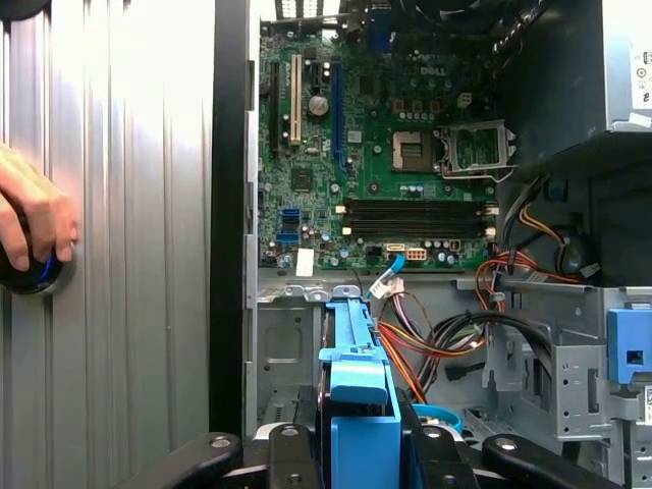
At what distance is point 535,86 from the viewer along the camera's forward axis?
35.3cm

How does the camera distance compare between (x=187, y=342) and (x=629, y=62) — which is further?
(x=187, y=342)

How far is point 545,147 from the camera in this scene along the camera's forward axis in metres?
0.341

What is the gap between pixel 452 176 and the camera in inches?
15.93

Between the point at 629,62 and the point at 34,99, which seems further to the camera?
the point at 34,99

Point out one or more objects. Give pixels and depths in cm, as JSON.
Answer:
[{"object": "round black knob", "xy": [42, 278], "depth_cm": 37.4}]

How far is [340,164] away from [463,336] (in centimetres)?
19.8

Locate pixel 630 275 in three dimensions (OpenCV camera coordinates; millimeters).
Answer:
(288, 24, 378)

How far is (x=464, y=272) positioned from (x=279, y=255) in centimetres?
19.0

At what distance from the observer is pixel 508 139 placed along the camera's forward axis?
0.387m

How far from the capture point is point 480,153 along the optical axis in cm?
40.3

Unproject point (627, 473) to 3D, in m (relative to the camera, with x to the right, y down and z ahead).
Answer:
(0.201, 0.149, 0.267)

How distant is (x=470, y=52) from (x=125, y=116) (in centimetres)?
36.0

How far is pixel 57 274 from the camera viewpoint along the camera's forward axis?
383 millimetres

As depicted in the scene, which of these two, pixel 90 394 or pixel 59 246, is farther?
pixel 90 394

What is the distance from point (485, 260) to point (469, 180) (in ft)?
0.270

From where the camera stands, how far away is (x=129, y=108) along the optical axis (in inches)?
16.15

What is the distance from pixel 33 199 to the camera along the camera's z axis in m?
0.343
